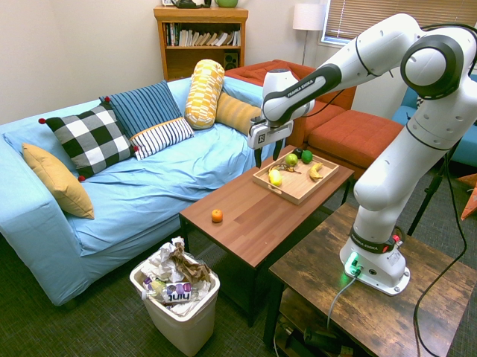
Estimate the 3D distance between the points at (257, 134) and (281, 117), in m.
0.160
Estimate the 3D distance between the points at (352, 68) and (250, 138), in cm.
39.7
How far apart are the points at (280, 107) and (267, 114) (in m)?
0.051
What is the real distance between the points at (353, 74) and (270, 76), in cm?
28.2
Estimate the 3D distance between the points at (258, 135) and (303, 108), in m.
0.180
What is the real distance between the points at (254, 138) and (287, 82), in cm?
20.8
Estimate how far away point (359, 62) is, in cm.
70.7
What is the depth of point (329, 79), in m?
0.739
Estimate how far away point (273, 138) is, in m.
1.068
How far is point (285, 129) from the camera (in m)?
1.091
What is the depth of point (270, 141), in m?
1.067
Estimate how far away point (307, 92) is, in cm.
78.3
